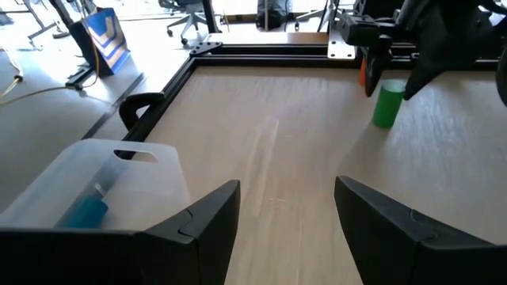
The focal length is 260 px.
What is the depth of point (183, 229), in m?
0.06
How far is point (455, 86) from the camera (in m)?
0.42
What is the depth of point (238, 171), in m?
0.34
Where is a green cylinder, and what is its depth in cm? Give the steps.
Pixel: (391, 93)
Edges: (381, 128), (395, 80)
Apparent span = √((395 - 381)² + (128 - 80)²) = 50 px
Physical span ≈ 6.9 cm
Depth = focal length × physical span / apparent span = 260 × 6.9 / 50 = 35.9 cm
